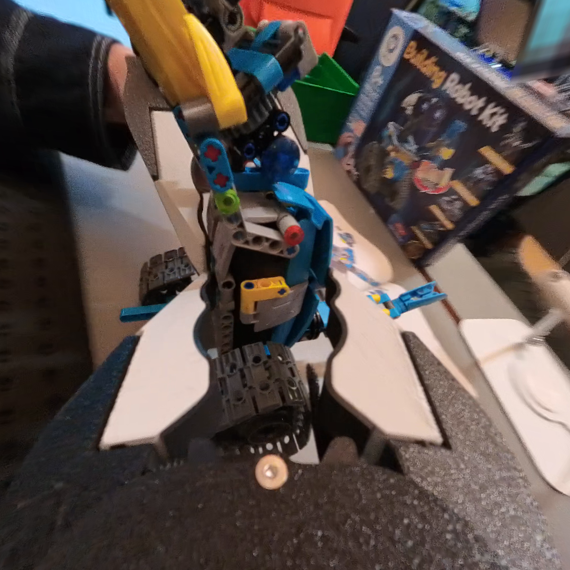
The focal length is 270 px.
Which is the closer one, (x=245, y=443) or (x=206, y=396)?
(x=206, y=396)

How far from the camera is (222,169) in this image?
9.4 centimetres

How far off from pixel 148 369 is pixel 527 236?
441 mm

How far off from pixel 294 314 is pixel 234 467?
0.098 m

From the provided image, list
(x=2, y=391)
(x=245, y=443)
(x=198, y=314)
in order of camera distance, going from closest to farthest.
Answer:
(x=198, y=314) < (x=245, y=443) < (x=2, y=391)

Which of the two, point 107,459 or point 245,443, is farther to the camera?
point 245,443

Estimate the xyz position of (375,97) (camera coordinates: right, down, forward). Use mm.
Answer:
(151, -318, 488)

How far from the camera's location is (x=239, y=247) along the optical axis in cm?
11.9

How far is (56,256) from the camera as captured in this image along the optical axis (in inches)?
9.57

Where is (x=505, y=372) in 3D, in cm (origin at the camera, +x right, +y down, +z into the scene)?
(31.1, 12.7, 39.3)

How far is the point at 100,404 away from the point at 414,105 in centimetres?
52.3

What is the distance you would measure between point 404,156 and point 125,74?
1.297 ft

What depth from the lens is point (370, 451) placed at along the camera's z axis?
0.064 m

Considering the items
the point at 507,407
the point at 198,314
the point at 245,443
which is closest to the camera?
the point at 198,314

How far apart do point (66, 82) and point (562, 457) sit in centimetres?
64.9

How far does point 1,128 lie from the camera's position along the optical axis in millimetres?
233

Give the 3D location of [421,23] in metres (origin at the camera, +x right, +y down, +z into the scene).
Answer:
(0.195, -0.379, 0.426)

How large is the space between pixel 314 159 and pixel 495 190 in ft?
1.074

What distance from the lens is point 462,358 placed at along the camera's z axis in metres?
0.385

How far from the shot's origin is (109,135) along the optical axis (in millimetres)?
246

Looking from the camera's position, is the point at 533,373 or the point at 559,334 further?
the point at 559,334

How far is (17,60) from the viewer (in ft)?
0.691

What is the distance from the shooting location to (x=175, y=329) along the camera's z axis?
90 millimetres
